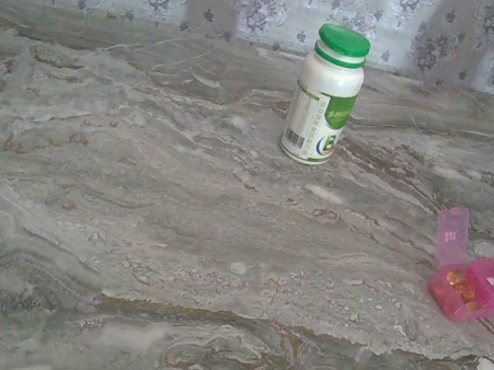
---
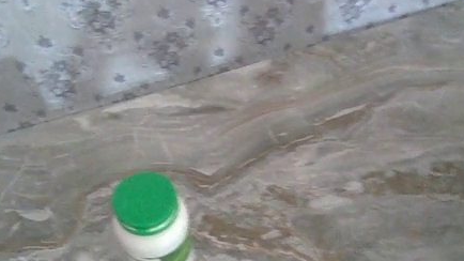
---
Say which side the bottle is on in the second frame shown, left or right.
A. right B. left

B

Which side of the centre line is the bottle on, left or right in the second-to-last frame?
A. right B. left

A

